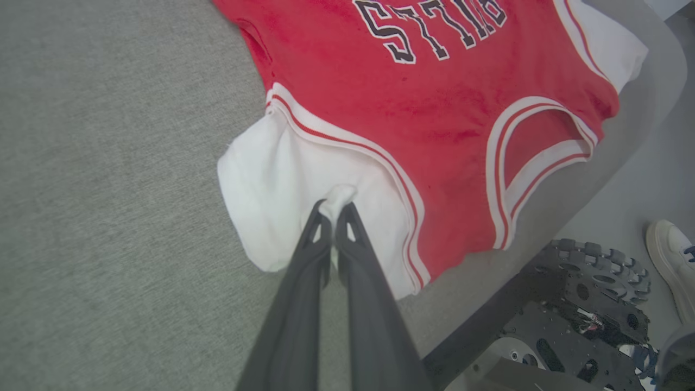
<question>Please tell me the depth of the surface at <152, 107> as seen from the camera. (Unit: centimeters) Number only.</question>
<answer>16.0</answer>
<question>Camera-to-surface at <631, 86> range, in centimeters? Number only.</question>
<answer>28.3</answer>
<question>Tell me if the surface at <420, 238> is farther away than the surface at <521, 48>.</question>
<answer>no</answer>
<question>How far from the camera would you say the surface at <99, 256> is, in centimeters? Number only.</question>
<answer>13.1</answer>
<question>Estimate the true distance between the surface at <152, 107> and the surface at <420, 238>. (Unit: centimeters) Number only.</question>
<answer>18.5</answer>
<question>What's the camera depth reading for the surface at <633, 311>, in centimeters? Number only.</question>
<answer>42.2</answer>
